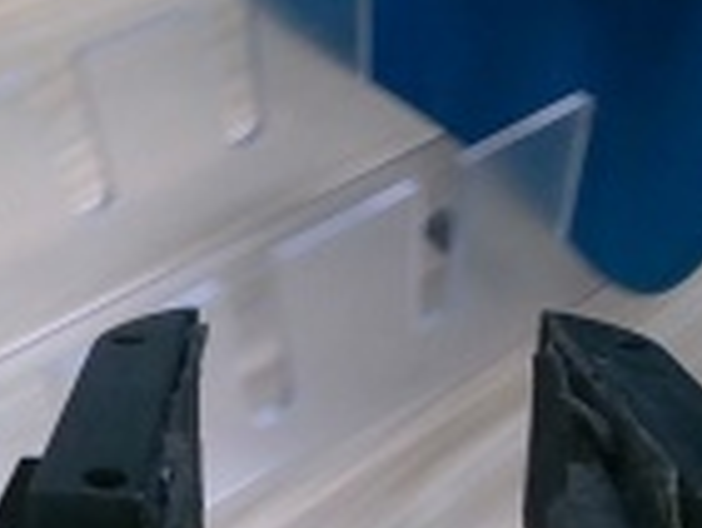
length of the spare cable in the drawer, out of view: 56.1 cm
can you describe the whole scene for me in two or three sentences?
two upright see-through panels with slots cut into their top edges stand on a pale, streaky surface. something deep blue with a rounded lower corner is behind them at the upper right. a pair of dark jaws comes in from the bottom, and the picture is pretty blurry.
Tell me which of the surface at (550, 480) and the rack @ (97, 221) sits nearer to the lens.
The surface at (550, 480).
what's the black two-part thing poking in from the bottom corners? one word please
gripper
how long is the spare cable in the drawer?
the spare cable is 56.1 cm long.
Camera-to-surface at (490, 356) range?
237 millimeters.
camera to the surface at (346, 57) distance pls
247 millimeters.
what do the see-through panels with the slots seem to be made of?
clear plastic, maybe acrylic
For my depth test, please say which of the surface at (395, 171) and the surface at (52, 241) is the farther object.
The surface at (395, 171).
